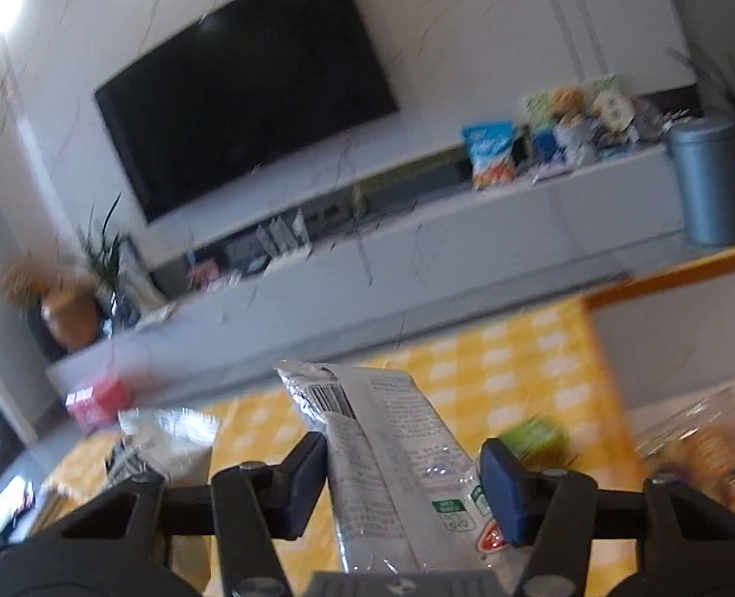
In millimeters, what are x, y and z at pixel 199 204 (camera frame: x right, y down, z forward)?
(-714, -403, 2010)

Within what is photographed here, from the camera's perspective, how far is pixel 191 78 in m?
1.725

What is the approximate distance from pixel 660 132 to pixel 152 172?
1977 millimetres

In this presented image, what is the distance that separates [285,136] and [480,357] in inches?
58.37

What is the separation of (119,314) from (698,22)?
2.739 meters

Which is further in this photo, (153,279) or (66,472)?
(153,279)

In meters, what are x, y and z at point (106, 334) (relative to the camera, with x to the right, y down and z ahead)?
(-1.272, 0.156, 2.179)

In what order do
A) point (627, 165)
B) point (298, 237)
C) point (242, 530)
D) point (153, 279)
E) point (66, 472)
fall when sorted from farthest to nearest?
point (153, 279) → point (298, 237) → point (627, 165) → point (66, 472) → point (242, 530)

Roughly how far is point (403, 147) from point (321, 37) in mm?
511

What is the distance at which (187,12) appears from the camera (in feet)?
5.559

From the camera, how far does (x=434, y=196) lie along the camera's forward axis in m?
1.815

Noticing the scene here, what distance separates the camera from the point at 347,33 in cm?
156.5

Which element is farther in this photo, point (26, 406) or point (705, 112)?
point (26, 406)

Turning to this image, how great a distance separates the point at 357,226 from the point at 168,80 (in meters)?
0.985

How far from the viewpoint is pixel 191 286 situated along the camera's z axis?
2.187 m

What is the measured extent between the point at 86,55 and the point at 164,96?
1.921ft

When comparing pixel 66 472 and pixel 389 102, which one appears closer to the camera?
pixel 66 472

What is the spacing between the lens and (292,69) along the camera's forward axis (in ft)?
5.418

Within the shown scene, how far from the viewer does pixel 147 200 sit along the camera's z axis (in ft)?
6.432

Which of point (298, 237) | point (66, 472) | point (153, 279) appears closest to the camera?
point (66, 472)

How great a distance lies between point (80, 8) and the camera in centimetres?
174.5

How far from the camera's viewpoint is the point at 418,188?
71.95 inches

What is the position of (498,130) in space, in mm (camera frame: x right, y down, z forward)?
(454, -604, 1653)
